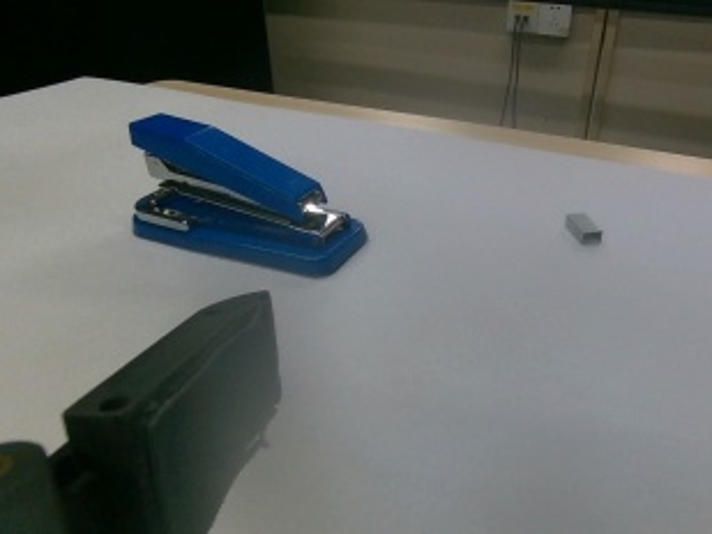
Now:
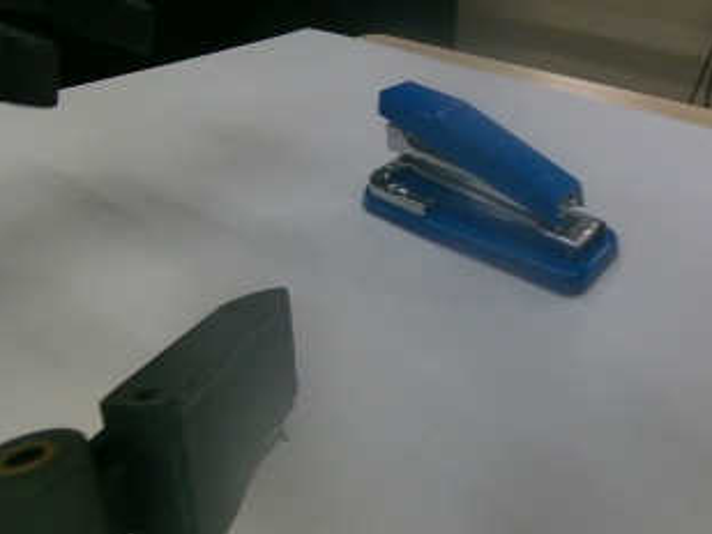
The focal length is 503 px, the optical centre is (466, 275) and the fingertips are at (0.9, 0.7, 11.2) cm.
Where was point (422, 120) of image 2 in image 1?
[172, 145]
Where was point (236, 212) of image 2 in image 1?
out of view
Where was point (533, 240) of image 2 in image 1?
[288, 237]
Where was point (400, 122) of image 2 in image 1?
[154, 150]
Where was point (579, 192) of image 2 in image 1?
[321, 191]
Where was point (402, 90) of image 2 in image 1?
[152, 122]
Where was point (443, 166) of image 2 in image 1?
[202, 186]
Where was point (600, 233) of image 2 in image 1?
[346, 223]
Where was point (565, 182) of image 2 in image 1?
[306, 184]
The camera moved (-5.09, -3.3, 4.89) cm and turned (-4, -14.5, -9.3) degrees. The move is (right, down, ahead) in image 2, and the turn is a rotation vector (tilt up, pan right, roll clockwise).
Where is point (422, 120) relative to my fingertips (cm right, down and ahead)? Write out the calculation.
Same point in image 1: (172, 145)
Lens distortion: small
With the camera's turn undone = (172, 145) rotated by (4, 14.5, 9.3) degrees = (343, 89)
Shift in x = 343 - 422 = -79 px
Pixels from centre = 343 - 466 = -123 px
Depth = (focal length * move right - pixels from centre * move ahead) / shift = (503 * (-5.09) - (-123) * 4.89) / (-79) = (-2560.27 - (-601.47)) / (-79) = -1958.8 / (-79) = 24.8 cm
Right of the camera = (x - centre x) * depth / focal length = (422 - 466) * 24.8 / 503 = -2.2 cm
Down from the camera = (y - centre y) * depth / focal length = (120 - 275) * 24.8 / 503 = -7.6 cm
Offset = (right, down, depth) - fingertips = (-2.2, -7.6, 24.8) - (0.9, 0.7, 11.2) = (-3.1, -8.3, 13.6) cm
Between the fingers? no
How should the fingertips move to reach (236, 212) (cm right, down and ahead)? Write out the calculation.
Same point in image 1: out of view, so can't triangulate
Depth ~ 27.0 cm
Right of the camera ~ -12.5 cm
Down from the camera ~ -3.4 cm
Offset = (right, down, depth) - fingertips = (-12.5, -3.4, 27.0) - (0.9, 0.7, 11.2) = (-13.4, -4.1, 15.8) cm
Between the fingers? no
